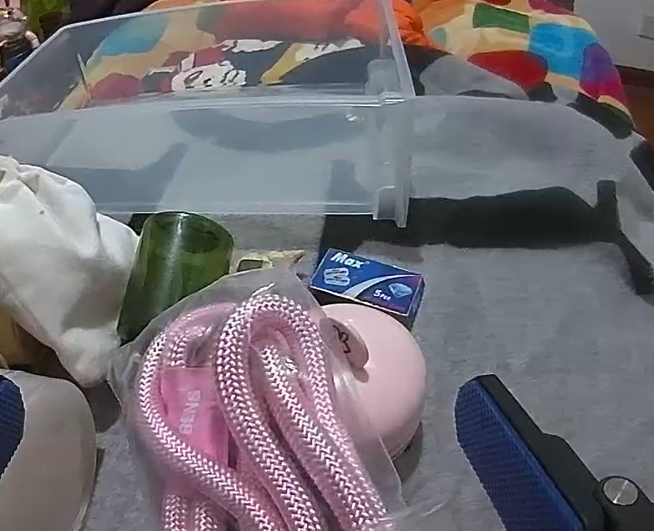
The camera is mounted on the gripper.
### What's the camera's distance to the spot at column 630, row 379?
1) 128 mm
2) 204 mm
2) 204 mm

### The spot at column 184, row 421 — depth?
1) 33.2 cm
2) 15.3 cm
2) 15.3 cm

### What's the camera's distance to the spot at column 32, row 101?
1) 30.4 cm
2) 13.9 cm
1) 30.4 cm

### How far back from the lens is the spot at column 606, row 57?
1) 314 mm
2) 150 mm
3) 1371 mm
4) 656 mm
4) 656 mm

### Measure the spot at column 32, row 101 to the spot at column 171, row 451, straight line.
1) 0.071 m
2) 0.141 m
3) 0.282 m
3) 0.282 m

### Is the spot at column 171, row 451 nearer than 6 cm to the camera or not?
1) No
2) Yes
1) No

